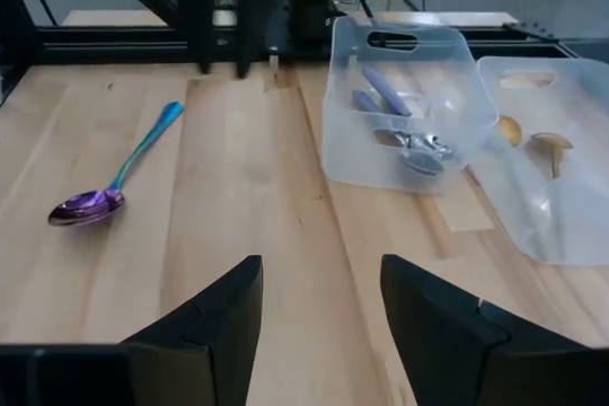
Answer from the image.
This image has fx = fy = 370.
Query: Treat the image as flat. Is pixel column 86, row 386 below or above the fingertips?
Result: Pixel column 86, row 386 appears below the fingertips in the image.
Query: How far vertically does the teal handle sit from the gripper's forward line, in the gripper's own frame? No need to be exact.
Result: 1 centimetre up.
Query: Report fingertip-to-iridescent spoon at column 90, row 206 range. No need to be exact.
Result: 24 centimetres.
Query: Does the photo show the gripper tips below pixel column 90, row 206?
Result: Yes.
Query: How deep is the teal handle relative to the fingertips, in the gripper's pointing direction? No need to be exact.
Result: 31 centimetres.
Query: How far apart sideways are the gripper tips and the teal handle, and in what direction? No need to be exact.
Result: 14 centimetres left.
